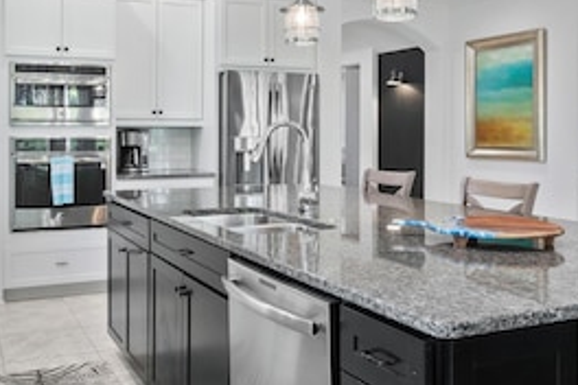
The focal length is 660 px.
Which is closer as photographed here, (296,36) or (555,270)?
(555,270)

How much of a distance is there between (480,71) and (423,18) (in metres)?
0.95

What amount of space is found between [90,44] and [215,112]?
1.16 m

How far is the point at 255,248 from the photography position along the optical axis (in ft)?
6.47

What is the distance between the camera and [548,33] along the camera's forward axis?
704cm

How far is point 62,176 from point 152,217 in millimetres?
2278

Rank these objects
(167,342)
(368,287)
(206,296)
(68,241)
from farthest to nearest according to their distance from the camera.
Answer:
1. (68,241)
2. (167,342)
3. (206,296)
4. (368,287)

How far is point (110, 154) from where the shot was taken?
501cm

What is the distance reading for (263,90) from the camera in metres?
5.53

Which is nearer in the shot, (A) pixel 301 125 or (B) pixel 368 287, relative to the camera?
(B) pixel 368 287

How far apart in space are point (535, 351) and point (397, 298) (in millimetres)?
286

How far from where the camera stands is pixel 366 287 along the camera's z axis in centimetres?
150

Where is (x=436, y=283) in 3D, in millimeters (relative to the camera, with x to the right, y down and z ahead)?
(337, 205, 1559)

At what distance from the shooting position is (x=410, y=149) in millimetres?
8731

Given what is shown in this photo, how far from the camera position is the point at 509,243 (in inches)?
79.3

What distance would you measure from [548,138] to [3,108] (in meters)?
5.44

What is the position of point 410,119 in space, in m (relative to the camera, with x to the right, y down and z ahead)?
(1.58, -0.99, 8.71)

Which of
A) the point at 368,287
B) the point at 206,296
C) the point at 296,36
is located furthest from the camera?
the point at 296,36

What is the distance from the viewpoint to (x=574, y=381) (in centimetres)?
143

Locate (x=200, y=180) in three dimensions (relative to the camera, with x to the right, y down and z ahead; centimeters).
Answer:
(-75, -11, 544)

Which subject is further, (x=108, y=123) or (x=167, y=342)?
(x=108, y=123)

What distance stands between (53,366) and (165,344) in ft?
3.60

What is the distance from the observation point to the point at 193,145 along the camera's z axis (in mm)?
5819
